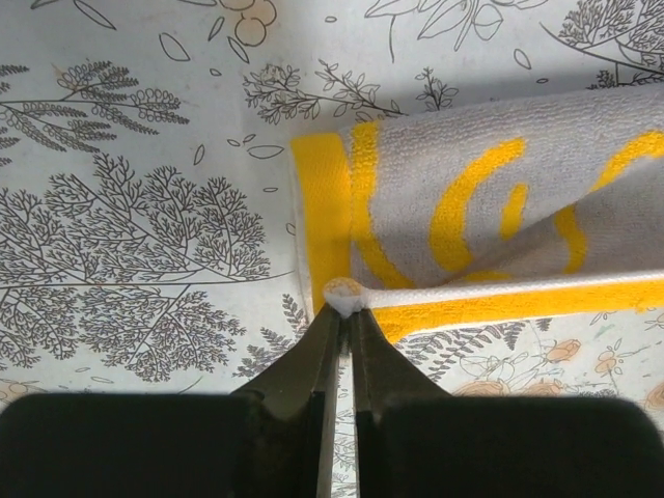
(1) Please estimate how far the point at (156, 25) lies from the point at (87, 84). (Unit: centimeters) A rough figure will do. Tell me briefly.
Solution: Straight-line distance, the point at (156, 25) to the point at (87, 84): 3cm.
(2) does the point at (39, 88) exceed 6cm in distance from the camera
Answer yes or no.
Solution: Yes.
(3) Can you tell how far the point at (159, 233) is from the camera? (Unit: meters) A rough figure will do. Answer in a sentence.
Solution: The depth of the point at (159, 233) is 0.16m.
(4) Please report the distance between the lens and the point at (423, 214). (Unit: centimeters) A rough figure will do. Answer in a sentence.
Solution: The point at (423, 214) sits 15cm from the camera.
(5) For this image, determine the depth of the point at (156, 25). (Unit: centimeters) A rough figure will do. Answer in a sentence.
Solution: The camera is separated from the point at (156, 25) by 12cm.
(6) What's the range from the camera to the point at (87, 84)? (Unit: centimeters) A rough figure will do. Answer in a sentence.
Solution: The point at (87, 84) has a depth from the camera of 13cm.
